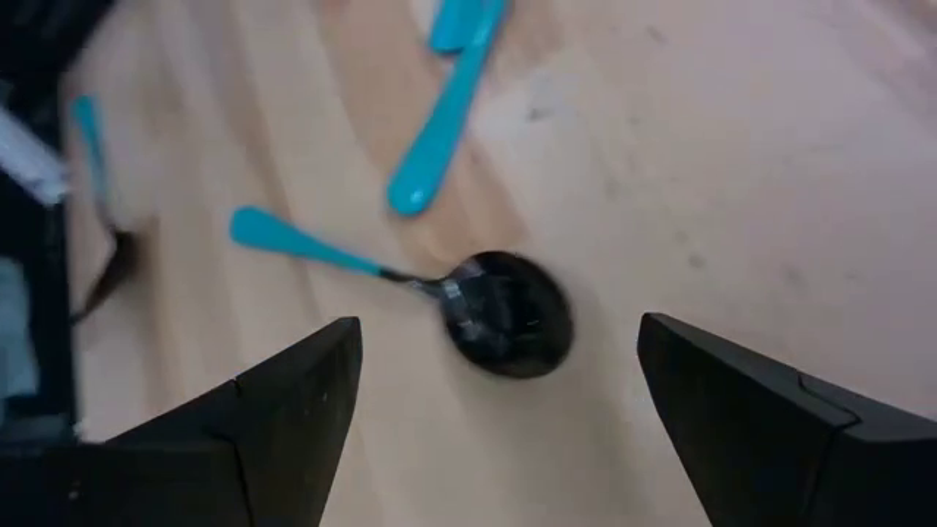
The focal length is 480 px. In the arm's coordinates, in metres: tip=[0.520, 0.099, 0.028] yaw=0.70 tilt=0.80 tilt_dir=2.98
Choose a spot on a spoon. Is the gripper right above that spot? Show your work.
Spoon: at (505, 311)
Spot straight below the gripper: (531, 345)
Offset right in the picture: about -0.008 m
Offset up in the picture: about 0.009 m
Picture right, in the arm's axes = (cos(yaw), sin(yaw)) = (cos(0.70), sin(0.70)) = (0.765, 0.644)
Picture up, in the arm's axes = (-sin(yaw), cos(yaw)) = (-0.644, 0.765)
Move = offset right * picture right + offset up * picture up = -0.008 * (0.765, 0.644) + 0.009 * (-0.644, 0.765) = (-0.012, 0.002) m
New position = tip + move = (0.520, 0.099) + (-0.012, 0.002) = (0.508, 0.101) m
Distance to move = sqrt((-0.012)^2 + 0.002^2) = 0.012 m
Lined up (within 0.02 m)? 0.012 < 0.02, so yes
